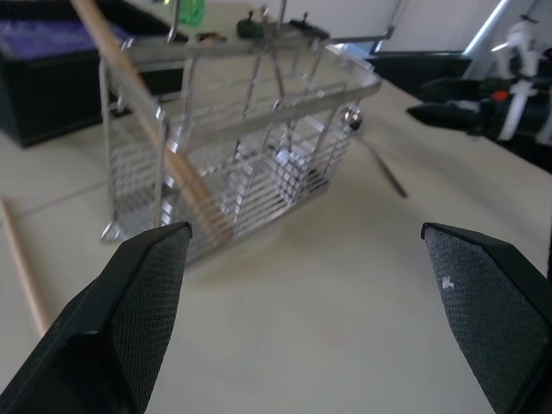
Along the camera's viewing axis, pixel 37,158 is 31 centimeters out.
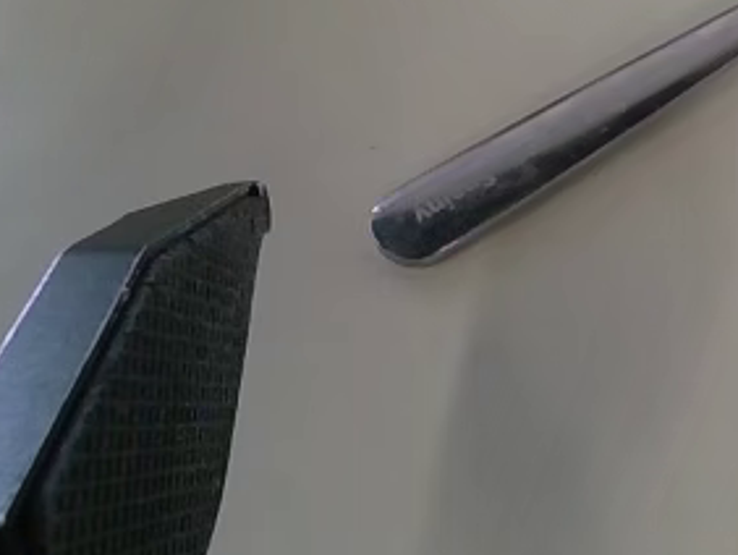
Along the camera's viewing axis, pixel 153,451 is 8 centimeters out.
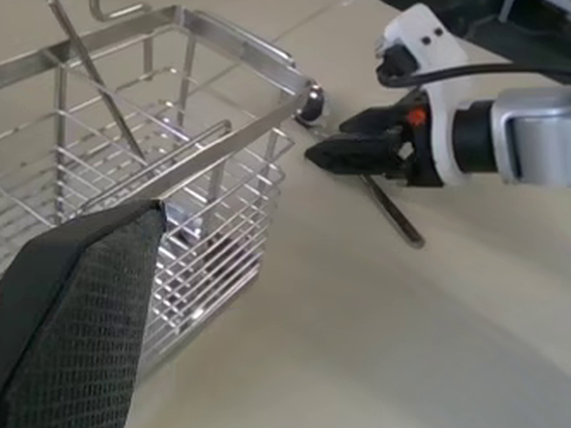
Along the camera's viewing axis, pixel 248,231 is 38 centimeters out.
